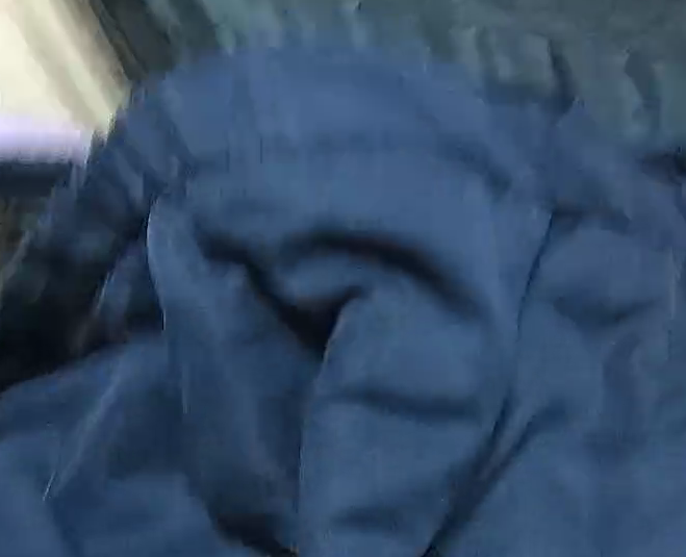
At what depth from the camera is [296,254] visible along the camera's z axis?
0.17 m

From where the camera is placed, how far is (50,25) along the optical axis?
74.5cm

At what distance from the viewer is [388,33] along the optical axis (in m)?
0.85

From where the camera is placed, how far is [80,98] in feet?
2.67

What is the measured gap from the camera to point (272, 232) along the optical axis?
0.17 m

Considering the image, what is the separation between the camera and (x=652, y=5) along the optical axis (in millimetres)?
555

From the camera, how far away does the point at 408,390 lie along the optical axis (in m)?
0.15

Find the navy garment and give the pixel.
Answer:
(541, 406)
